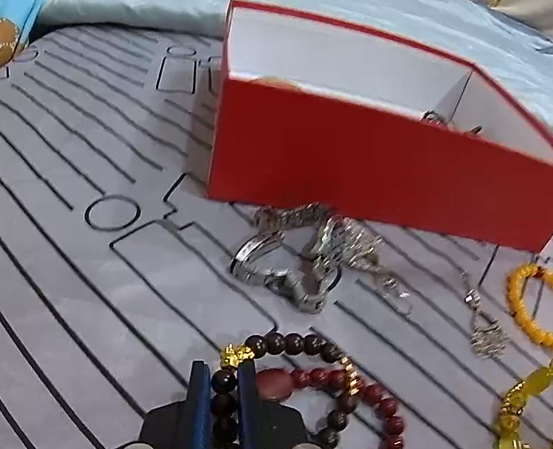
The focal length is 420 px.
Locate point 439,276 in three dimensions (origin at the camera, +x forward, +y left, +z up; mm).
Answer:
(209, -86, -26)

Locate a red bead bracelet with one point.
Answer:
(365, 419)

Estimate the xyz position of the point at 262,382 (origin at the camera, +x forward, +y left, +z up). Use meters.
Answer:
(0.139, 0.004, -0.054)

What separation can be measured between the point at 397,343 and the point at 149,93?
0.754 feet

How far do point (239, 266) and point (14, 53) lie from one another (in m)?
0.333

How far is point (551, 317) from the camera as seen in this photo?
210 millimetres

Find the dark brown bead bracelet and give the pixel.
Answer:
(289, 347)

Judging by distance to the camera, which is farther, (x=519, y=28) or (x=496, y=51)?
(x=519, y=28)

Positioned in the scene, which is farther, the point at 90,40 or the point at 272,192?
the point at 90,40

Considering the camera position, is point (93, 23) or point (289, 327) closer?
point (289, 327)

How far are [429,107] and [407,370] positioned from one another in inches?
11.24

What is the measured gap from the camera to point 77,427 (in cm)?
11.3

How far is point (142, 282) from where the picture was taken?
16.2 cm

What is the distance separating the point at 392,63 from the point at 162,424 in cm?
34.4

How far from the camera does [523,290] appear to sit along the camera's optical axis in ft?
0.722

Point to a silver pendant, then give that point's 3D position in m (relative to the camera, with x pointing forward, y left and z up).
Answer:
[487,335], at (0.187, -0.107, -0.052)

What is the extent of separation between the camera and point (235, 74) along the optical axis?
33.7 cm

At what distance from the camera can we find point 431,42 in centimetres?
49.7

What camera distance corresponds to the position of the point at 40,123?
227 millimetres

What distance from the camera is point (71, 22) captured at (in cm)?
36.4
